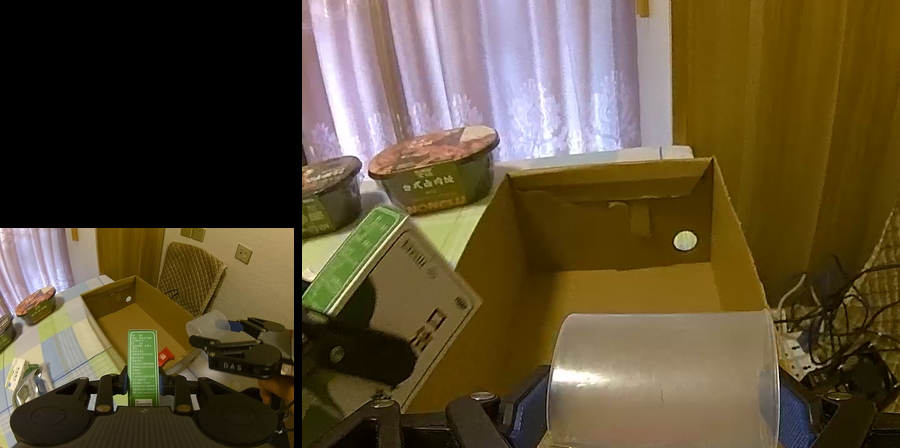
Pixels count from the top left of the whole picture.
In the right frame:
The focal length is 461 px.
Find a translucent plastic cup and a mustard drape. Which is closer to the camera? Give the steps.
Translucent plastic cup: pixel (664, 385), depth ~ 12.3 cm
Mustard drape: pixel (796, 23), depth ~ 67.4 cm
Depths: 12.3 < 67.4
Answer: translucent plastic cup
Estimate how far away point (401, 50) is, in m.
1.302
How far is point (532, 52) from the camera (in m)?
1.431
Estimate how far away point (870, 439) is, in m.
0.080
